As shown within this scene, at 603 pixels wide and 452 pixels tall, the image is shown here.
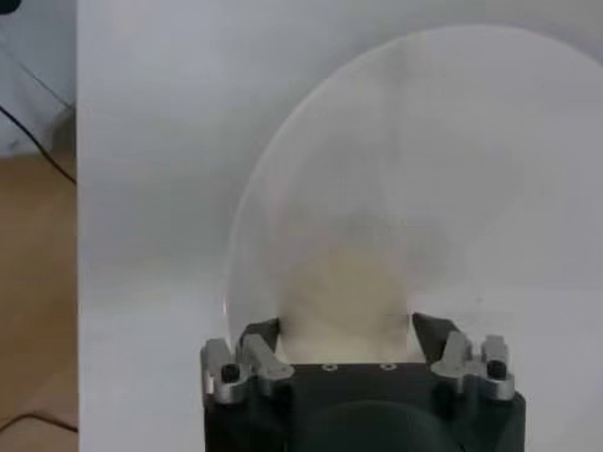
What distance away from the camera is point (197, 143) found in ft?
0.786

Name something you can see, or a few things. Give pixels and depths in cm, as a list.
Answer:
- plate [526,184]: 25.6 cm

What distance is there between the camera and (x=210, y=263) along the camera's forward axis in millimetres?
245

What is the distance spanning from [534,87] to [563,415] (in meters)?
0.226

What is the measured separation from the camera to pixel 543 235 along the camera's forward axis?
261 millimetres

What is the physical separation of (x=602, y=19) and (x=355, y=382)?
0.292 m

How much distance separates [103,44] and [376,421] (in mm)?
234

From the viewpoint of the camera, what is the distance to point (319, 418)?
13.3 cm

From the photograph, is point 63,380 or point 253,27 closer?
point 253,27

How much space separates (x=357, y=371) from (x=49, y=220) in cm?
99.4

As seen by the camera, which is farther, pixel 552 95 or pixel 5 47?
pixel 5 47

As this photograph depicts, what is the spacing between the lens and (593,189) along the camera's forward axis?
0.850 feet

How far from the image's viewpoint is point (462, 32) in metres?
0.226

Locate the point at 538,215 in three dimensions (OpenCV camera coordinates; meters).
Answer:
(0.159, -0.007, 0.260)

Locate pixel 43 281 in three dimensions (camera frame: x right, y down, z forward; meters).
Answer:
(-0.592, 0.129, 0.969)

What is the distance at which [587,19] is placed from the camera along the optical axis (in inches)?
10.19

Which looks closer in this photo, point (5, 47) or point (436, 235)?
point (436, 235)

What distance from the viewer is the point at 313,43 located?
242 mm
